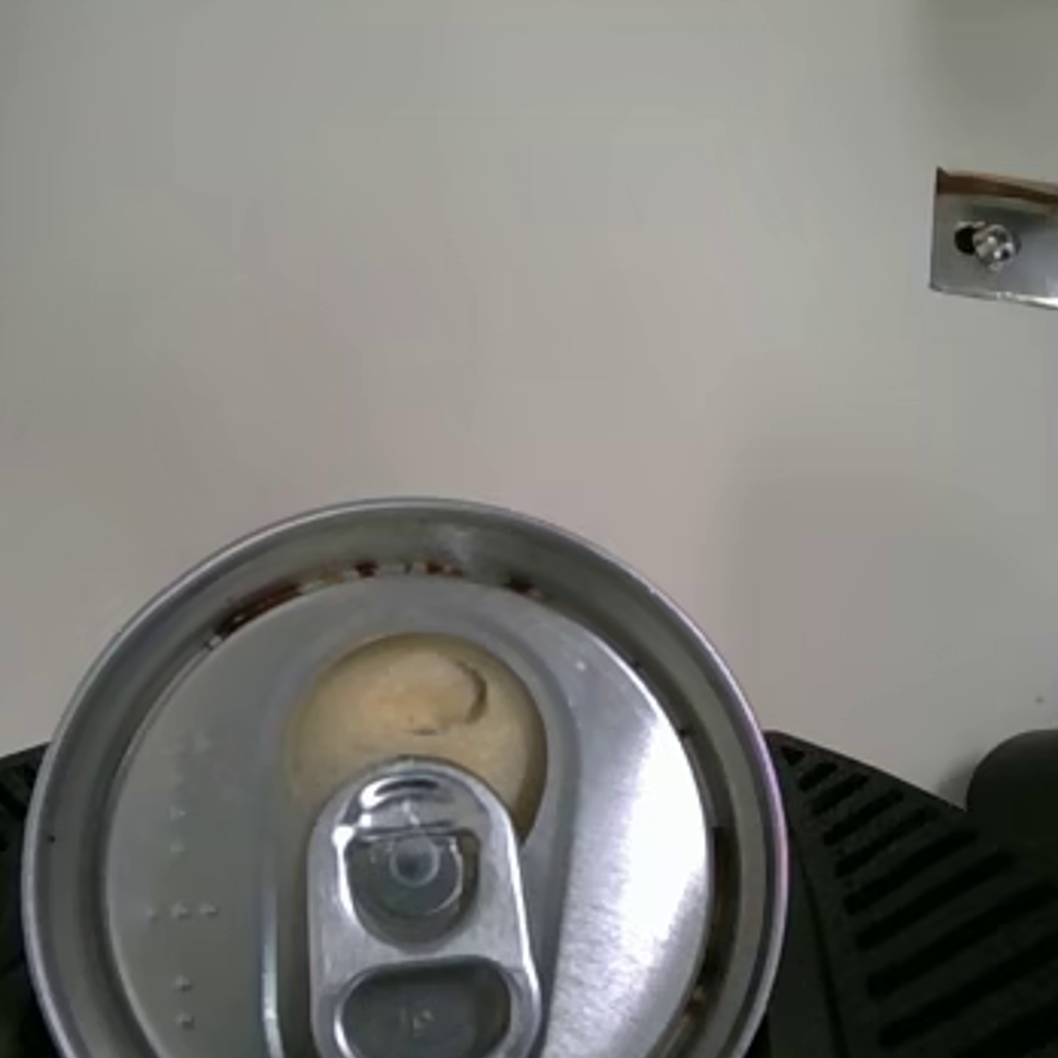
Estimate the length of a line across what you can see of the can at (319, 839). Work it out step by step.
Physical span ≈ 6.1 cm
Endpoints: (66, 712), (743, 1051)
Apparent span = √((743 − 66)² + (1051 − 712)²) = 757 px
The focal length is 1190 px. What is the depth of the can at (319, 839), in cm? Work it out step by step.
Depth = focal length × physical span / apparent span = 1190 × 6.1 / 757 = 9.6 cm
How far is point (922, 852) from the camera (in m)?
0.101
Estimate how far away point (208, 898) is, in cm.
9.4
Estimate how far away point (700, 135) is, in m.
0.322
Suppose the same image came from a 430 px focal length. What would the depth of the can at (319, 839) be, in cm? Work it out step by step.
Depth = focal length × physical span / apparent span = 430 × 6.1 / 757 = 3.5 cm
